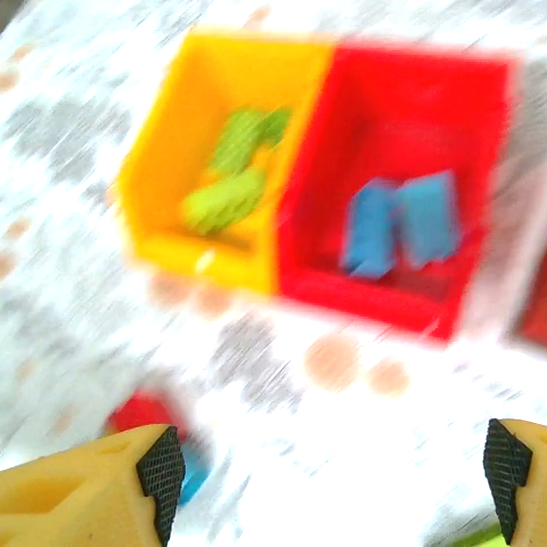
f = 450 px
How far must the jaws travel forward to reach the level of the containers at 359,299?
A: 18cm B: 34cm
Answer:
A
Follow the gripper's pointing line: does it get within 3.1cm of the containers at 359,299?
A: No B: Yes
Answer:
A
